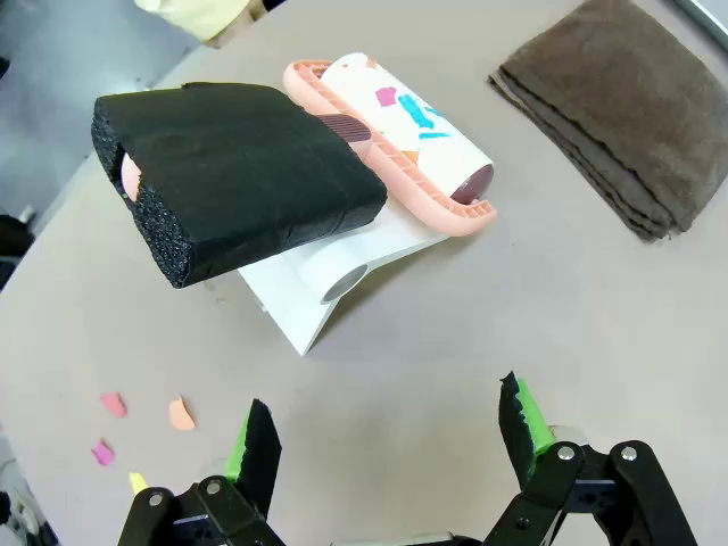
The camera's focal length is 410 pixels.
- How far is the lint roller at pixel (422, 125) away from the black foam handle at pixel (239, 181)?
- Approximately 105 millimeters
- closer one? the lint roller at pixel (422, 125) / the black foam handle at pixel (239, 181)
- The black foam handle
- Compute the norm of the vector from the surface at (458, 228) to the surface at (677, 242).
- Approximately 173 millimeters
- Can you measure the surface at (462, 452) to the surface at (468, 389)?
- Approximately 38 millimeters
- Tell me which of the surface at (462, 452) and the surface at (197, 155) is more distant from the lens.
- The surface at (462, 452)
